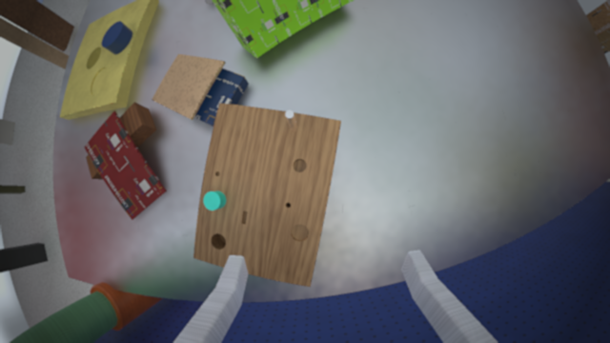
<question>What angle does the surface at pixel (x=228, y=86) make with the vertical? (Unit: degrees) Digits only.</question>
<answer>90</answer>
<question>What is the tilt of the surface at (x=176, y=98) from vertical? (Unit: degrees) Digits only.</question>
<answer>73</answer>
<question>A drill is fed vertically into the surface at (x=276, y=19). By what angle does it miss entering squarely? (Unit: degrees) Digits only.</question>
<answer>64</answer>
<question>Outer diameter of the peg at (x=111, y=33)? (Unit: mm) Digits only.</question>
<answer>50</answer>
